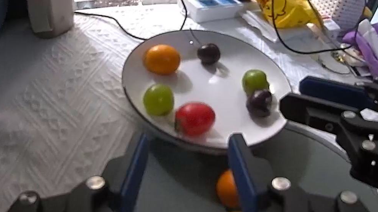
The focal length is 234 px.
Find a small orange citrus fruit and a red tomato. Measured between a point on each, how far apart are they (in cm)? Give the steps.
Small orange citrus fruit: pixel (161, 59), depth ≈ 24.6 cm
Red tomato: pixel (195, 118), depth ≈ 18.9 cm
Difference in the image plane ≈ 6.3 cm
Depth difference = 24.6 − 18.9 = 5.7 cm
Distance = √(difference in the image plane² + depth difference²) = √(6.3² + 5.7²) = 8.5 cm
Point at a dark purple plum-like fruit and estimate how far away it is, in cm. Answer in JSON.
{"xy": [259, 103], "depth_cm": 21.9}
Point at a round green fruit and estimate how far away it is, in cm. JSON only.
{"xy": [157, 99], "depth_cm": 20.3}
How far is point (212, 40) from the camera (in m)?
0.30
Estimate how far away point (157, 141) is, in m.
0.20
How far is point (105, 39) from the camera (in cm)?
30.3
